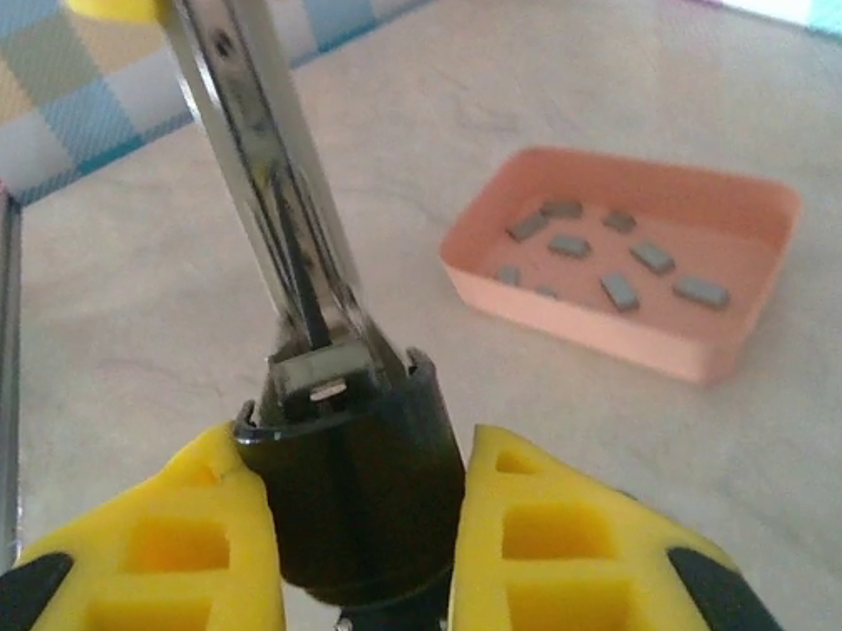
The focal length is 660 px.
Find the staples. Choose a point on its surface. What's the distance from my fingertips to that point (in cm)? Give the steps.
Where the fingertips would meet: pixel (350, 483), depth ~ 9.3 cm
Staples: pixel (618, 292), depth ~ 39.9 cm
Ahead = object depth - fingertip depth = 39.9 - 9.3 = 30.6 cm
Right of the fingertips ~ 16.8 cm
Down from the fingertips ~ 0.0 cm
Distance = sqrt(ahead**2 + right**2 + down**2) = sqrt(30.6**2 + 16.8**2 + 0.0**2) = 34.9 cm
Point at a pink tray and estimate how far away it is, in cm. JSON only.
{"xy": [583, 325], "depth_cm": 36.5}
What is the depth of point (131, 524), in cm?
6.8
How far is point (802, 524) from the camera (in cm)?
28.5
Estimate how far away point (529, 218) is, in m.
0.473
